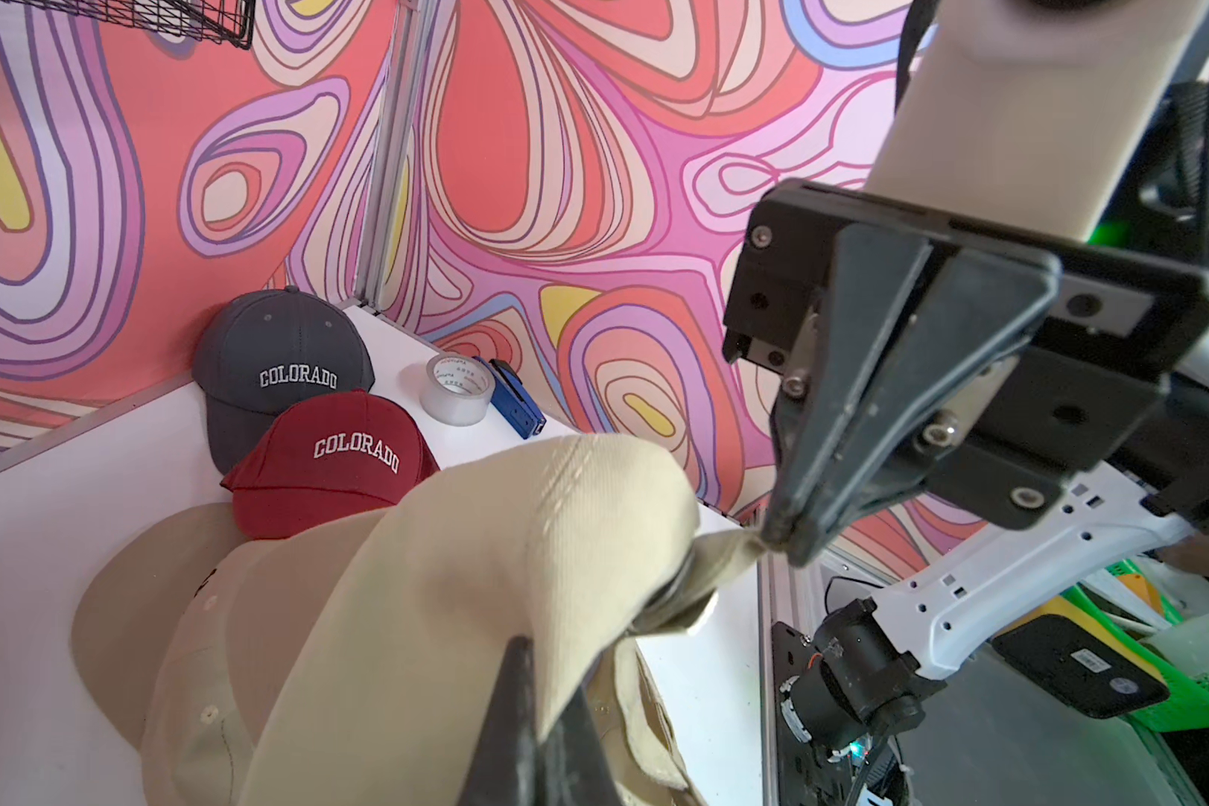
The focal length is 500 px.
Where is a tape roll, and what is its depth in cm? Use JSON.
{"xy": [456, 394], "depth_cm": 66.2}
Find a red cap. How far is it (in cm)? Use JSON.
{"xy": [342, 453], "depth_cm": 45.6}
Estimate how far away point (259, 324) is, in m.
0.542
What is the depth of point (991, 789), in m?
0.519
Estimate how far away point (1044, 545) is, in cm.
36.7
